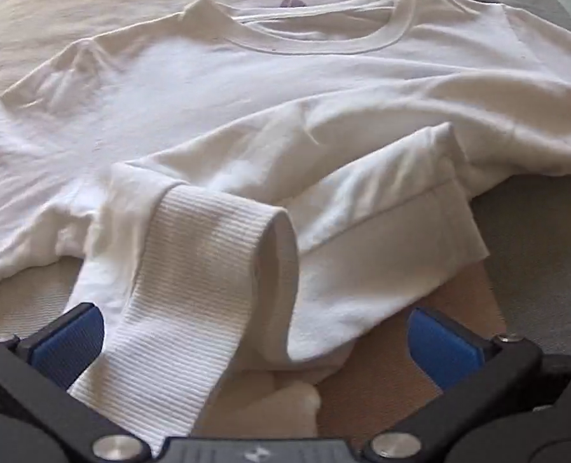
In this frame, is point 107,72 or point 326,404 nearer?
point 326,404

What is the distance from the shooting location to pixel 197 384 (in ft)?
0.549

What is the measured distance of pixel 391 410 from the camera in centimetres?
20.4

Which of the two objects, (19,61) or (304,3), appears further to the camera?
(304,3)

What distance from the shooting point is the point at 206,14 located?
33.6 centimetres

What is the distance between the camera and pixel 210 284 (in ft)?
0.618

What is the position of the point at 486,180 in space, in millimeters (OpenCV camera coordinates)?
(115, -27, 253)

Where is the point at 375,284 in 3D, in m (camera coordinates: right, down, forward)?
(0.040, 0.024, 0.209)

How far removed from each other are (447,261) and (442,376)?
0.099 metres

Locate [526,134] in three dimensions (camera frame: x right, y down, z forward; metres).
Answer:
(0.149, -0.057, 0.261)

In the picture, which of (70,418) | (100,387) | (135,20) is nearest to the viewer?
(70,418)

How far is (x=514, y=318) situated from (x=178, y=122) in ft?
0.749

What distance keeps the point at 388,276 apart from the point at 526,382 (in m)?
0.128

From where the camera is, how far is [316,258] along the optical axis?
21.0 centimetres

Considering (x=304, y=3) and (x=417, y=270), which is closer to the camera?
(x=417, y=270)

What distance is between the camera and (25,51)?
1.040 ft

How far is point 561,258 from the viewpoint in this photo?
0.818 ft

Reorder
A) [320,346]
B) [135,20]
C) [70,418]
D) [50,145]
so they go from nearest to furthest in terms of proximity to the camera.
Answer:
[70,418] → [320,346] → [50,145] → [135,20]

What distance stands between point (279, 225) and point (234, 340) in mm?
48

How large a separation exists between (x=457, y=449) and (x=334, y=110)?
20.2 cm

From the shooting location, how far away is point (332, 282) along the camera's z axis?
0.210 metres

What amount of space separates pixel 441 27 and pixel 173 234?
28.7 centimetres

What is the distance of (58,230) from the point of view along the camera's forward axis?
0.229 m
